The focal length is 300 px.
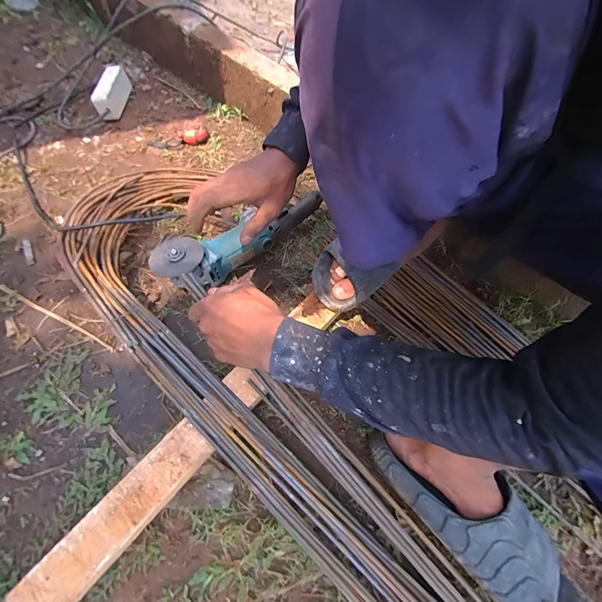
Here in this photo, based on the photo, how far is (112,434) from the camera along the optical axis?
43.1 centimetres

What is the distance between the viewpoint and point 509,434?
0.214m

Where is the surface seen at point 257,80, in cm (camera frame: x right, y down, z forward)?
(-9.9, -49.7, 68.8)

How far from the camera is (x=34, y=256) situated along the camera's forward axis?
1.830 ft

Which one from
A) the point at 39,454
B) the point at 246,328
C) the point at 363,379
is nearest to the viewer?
the point at 363,379

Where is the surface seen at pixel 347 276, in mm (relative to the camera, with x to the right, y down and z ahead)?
(75, -39, 487)

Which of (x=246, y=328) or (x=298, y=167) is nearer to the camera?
(x=246, y=328)

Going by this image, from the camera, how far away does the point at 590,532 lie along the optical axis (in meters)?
0.397

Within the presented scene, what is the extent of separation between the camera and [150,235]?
0.597 metres

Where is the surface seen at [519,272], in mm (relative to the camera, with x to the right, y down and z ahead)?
(379, -49, 528)

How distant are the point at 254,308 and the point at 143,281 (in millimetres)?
315

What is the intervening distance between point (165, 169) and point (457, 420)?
726mm

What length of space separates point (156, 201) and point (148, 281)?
0.565 feet

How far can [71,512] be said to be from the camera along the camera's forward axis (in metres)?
0.382

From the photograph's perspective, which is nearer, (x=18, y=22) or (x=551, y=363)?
(x=551, y=363)

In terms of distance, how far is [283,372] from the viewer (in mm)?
301

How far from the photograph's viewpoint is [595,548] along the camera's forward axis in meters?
0.390

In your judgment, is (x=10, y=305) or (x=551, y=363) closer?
(x=551, y=363)

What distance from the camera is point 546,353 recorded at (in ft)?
0.693

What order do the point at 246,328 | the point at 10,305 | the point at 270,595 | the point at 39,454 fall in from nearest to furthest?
1. the point at 246,328
2. the point at 270,595
3. the point at 39,454
4. the point at 10,305

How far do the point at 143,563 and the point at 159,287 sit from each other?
389 millimetres

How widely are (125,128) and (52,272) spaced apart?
43.5 centimetres

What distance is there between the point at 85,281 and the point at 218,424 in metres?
0.301
